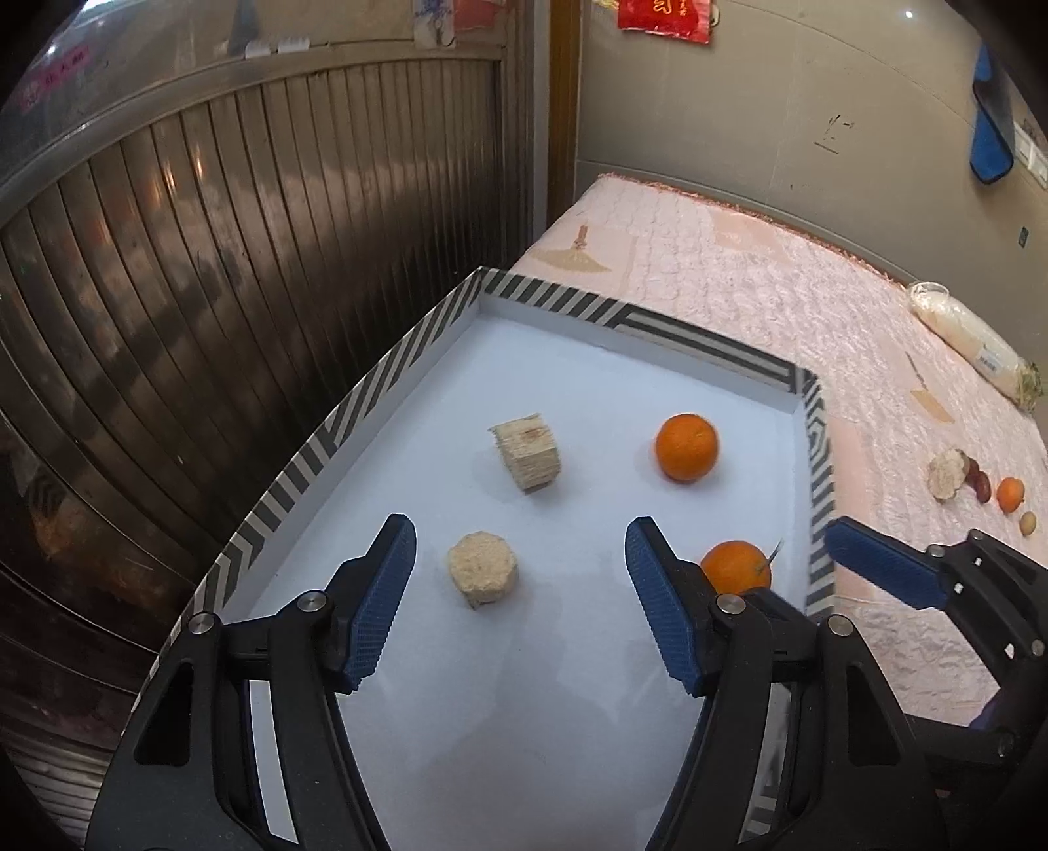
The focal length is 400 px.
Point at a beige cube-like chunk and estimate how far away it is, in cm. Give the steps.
Pixel: (529, 453)
Endpoints: (515, 419), (544, 485)
Size in pixels = √((544 − 515)² + (485 − 419)²) = 72 px
Real size ≈ 3.2 cm
Depth = focal length × real size ÷ size in pixels = 400 × 3.2 ÷ 72 = 17.8 cm
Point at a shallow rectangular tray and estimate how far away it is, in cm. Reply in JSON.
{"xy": [532, 719], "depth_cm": 11.9}
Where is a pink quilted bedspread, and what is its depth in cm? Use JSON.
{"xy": [707, 264], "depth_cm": 34.4}
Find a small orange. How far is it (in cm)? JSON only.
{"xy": [686, 444], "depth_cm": 17.0}
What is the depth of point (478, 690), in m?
0.126
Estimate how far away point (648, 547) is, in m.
0.099
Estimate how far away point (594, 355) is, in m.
0.243
